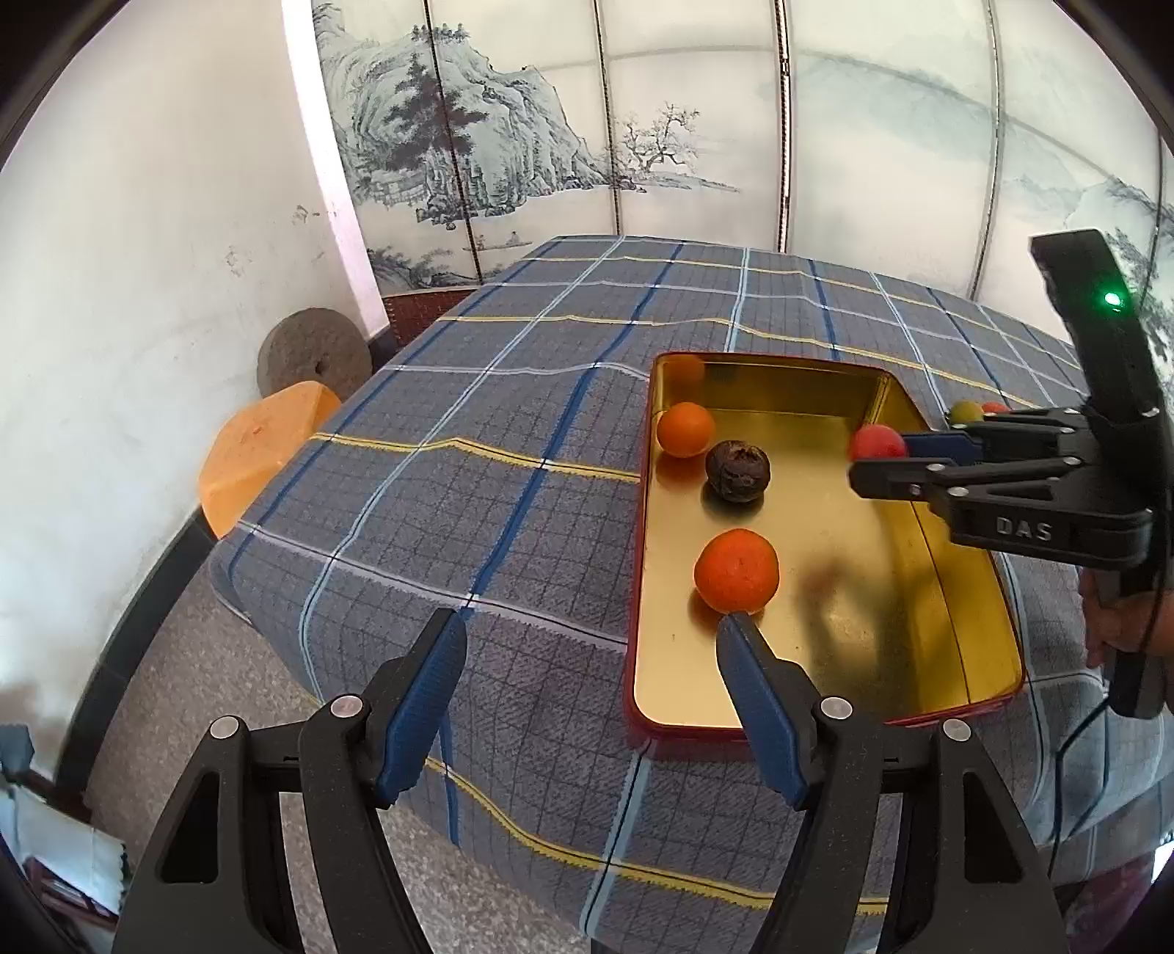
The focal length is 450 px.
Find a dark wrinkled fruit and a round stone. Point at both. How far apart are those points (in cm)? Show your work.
Dark wrinkled fruit: pixel (738, 470), depth: about 24.1 cm
Round stone: pixel (314, 354), depth: about 131.3 cm
Offset in the image plane: about 115.0 cm
Depth offset = 131.3 - 24.1 = 107.2 cm
Total distance = sqrt(offset in the image plane^2 + depth offset^2) = sqrt(115.0^2 + 107.2^2) = 157.2 cm
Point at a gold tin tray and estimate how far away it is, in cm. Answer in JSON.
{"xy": [947, 661], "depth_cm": 16.6}
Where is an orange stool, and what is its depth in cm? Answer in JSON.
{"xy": [257, 448], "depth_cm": 64.6}
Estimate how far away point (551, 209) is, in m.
1.125
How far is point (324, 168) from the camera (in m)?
1.105
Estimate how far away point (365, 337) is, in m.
1.602
